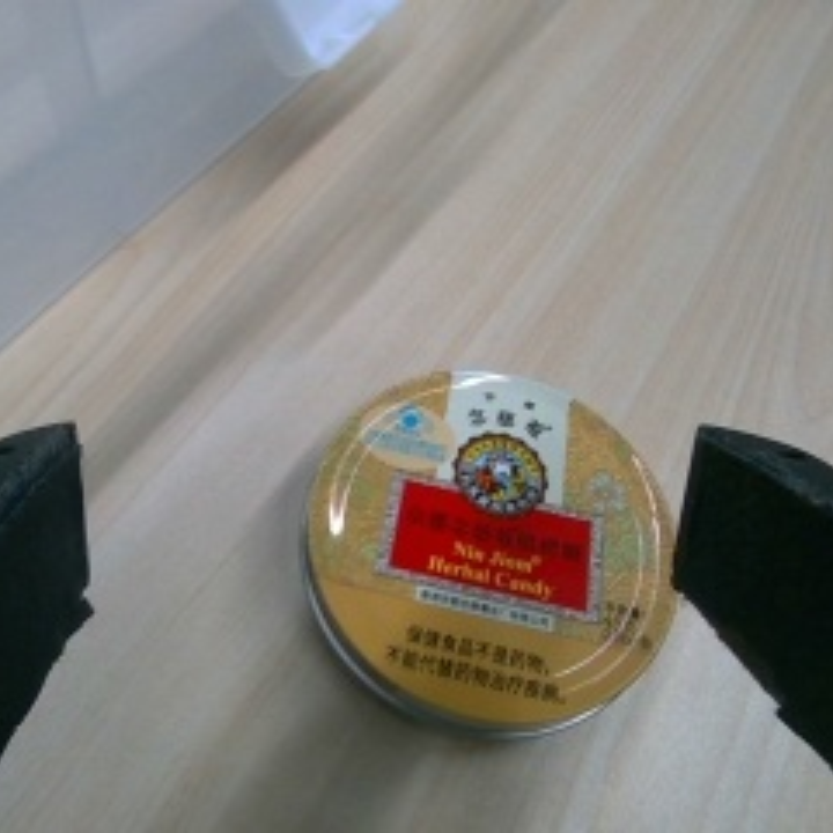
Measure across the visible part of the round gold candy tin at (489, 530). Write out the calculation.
Actual size: about 6.9 cm
Opposite edges: (489, 376), (489, 734)
Apparent size = 734 - 376 = 358 px
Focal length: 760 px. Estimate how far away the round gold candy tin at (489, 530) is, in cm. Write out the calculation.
Depth = focal length * actual size / apparent size = 760 * 6.9 / 358 = 14.6 cm
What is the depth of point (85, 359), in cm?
18.3
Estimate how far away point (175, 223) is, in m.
0.207
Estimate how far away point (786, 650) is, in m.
0.078
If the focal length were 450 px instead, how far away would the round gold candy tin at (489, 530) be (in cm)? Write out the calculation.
Depth = focal length * actual size / apparent size = 450 * 6.9 / 358 = 8.7 cm
